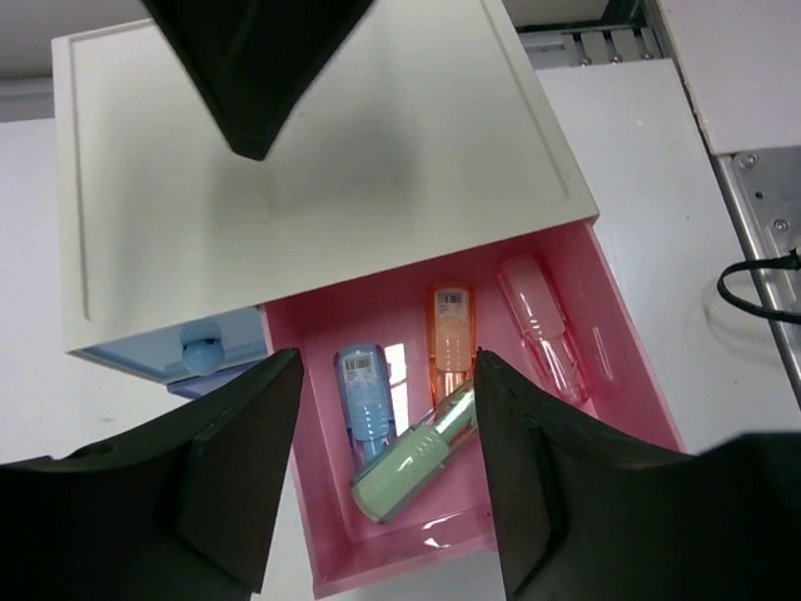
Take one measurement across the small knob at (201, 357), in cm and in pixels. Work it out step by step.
Actual size ~ 1.8 cm
Edge pixels: (183, 357), (223, 357)
Apparent size = 223 - 183 = 40 px
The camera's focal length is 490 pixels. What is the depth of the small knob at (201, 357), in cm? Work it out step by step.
Depth = focal length * actual size / apparent size = 490 * 1.8 / 40 = 22.1 cm
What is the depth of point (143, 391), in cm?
34.7
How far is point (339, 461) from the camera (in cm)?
24.9
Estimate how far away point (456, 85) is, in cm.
23.8
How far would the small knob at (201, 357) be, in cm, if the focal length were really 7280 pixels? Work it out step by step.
Depth = focal length * actual size / apparent size = 7280 * 1.8 / 40 = 327.6 cm
